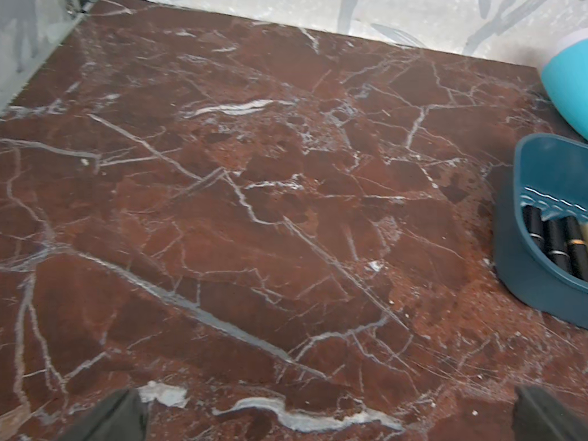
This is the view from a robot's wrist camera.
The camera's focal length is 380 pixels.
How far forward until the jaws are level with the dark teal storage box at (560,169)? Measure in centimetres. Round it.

Around 30 cm forward.

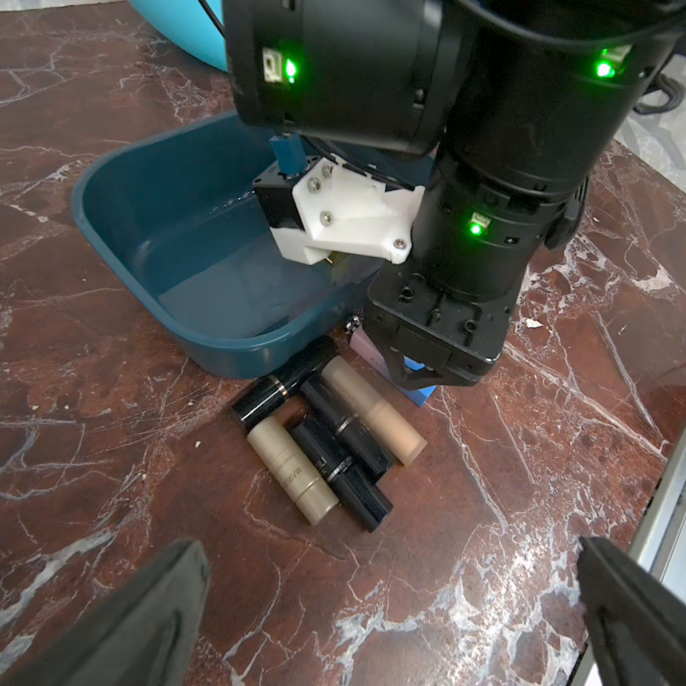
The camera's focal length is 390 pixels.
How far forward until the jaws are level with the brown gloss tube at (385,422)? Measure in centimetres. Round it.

Around 14 cm forward.

